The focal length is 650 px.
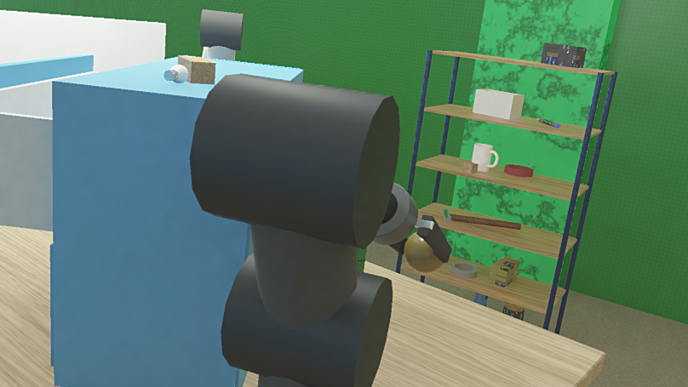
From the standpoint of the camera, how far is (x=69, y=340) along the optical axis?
0.694m

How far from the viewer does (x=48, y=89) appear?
0.912 meters

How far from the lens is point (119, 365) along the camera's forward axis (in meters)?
0.700

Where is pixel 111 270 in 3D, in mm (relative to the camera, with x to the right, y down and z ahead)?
(-243, 81, 672)

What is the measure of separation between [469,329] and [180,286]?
0.476m

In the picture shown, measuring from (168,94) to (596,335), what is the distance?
8.061 ft

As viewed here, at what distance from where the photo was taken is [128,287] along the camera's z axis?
67.6 centimetres

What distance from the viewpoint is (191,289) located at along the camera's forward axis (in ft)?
2.212

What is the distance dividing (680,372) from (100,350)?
2.362 m

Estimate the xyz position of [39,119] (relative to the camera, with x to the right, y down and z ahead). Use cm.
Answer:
(-30.9, -7.5, 65.2)

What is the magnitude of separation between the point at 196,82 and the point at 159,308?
0.254 metres

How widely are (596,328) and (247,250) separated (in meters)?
2.410

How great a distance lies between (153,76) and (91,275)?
238mm

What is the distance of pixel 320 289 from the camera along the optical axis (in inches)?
17.32

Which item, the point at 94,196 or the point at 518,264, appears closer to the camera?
the point at 94,196

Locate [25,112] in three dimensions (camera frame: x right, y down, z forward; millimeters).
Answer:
(-424, -108, 853)

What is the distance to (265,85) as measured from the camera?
1.315 feet

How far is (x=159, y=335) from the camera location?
0.689 m

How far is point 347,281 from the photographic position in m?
0.453
